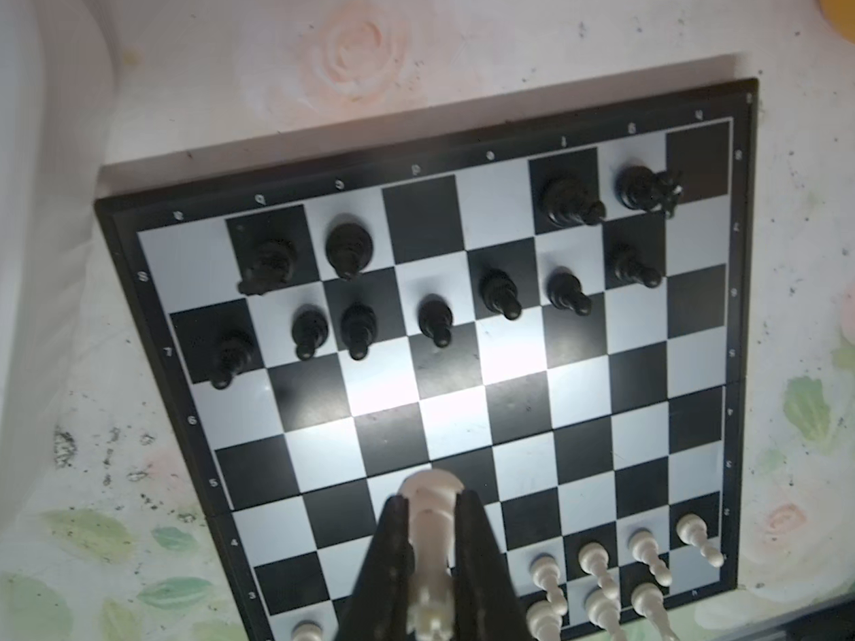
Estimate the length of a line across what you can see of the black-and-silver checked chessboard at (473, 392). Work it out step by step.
True size ~ 27.8 cm
Endpoints: (182, 446), (744, 343)
Apparent size = sqrt((744 - 182)**2 + (446 - 343)**2) = 571 px
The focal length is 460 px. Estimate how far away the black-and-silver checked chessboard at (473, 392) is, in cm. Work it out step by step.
Distance = focal length * true size / apparent size = 460 * 27.8 / 571 = 22.4 cm
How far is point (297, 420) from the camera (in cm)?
21.0
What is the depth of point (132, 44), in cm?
17.8
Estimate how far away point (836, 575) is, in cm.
31.9
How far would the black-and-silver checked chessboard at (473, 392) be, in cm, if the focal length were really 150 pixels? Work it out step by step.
Distance = focal length * true size / apparent size = 150 * 27.8 / 571 = 7.3 cm
